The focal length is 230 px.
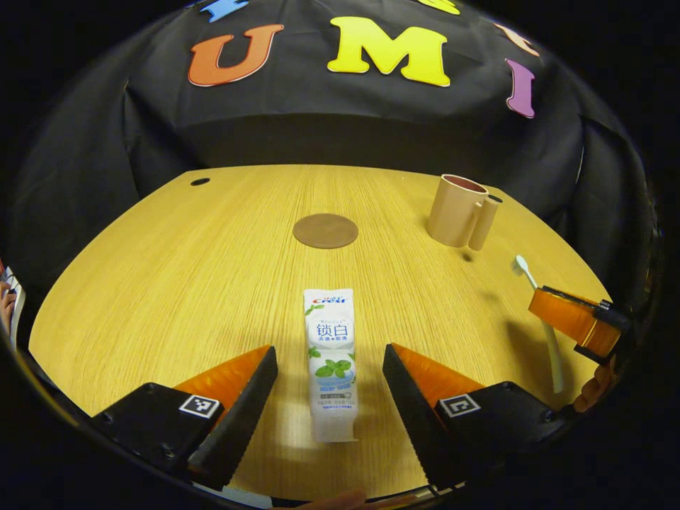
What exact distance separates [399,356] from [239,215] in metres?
0.33

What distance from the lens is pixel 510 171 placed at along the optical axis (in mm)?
565

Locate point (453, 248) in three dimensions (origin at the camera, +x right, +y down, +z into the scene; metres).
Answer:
(0.168, -0.012, 0.305)

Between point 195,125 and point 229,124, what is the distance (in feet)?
0.37

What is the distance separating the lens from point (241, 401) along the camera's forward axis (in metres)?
0.08

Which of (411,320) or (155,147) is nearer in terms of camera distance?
(411,320)

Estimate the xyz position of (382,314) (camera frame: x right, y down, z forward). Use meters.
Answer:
(0.040, 0.063, 0.204)

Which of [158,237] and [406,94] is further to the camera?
[406,94]

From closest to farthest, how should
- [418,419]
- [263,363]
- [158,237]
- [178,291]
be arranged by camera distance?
[418,419]
[263,363]
[178,291]
[158,237]

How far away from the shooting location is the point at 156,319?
0.16 m

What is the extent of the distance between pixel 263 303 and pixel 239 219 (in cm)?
18.9

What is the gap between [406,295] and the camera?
225 mm

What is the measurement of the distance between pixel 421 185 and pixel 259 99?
501 mm

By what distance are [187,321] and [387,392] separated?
7.42 inches

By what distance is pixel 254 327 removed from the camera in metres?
0.18

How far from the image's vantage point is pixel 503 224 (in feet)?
1.35

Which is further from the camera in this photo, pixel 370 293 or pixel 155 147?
pixel 155 147

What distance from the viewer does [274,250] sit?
27.2cm

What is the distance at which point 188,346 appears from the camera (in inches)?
5.89

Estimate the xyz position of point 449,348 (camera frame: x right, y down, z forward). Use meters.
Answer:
(0.101, 0.095, 0.173)

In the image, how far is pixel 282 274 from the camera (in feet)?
0.78

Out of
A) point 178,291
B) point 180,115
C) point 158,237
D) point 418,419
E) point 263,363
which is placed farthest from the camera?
point 180,115

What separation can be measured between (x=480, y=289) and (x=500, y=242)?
6.83 inches
